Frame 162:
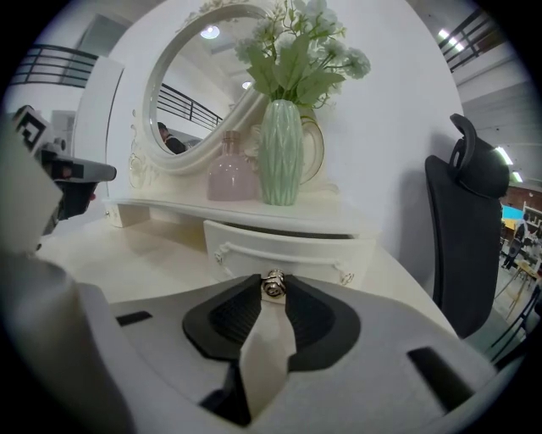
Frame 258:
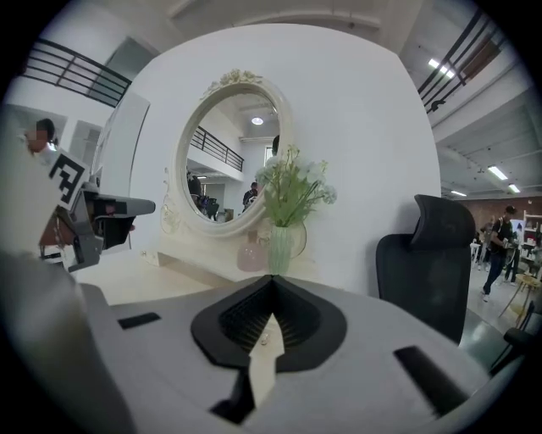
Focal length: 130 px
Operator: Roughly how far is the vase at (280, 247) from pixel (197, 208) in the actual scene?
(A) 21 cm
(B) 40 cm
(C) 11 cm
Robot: B
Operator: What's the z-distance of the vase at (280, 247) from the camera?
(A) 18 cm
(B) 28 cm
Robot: B
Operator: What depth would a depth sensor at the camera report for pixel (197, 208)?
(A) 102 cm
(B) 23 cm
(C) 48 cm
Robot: C
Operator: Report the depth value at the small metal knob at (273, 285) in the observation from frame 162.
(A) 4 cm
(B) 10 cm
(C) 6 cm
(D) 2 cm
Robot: B
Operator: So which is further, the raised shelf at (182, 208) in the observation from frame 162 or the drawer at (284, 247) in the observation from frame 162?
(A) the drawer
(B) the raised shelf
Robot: B
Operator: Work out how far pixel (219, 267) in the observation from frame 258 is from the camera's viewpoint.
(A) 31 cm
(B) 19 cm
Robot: A
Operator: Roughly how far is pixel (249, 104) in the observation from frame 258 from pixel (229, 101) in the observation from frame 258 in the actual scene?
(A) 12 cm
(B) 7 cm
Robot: A
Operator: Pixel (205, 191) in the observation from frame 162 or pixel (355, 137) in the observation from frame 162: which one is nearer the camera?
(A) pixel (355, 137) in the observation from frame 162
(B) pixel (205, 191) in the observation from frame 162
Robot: A
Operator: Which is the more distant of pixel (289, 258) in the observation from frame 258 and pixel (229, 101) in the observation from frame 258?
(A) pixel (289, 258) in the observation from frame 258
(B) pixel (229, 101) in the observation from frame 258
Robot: B
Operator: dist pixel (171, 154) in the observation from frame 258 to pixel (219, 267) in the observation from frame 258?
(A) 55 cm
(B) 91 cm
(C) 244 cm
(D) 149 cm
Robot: A
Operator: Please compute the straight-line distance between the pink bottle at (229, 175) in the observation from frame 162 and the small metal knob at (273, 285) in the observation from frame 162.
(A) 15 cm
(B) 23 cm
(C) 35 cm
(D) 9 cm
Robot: A
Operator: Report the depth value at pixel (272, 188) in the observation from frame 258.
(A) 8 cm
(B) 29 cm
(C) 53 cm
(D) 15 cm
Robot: B
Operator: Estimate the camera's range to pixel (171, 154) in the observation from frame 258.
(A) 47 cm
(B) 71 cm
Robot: A
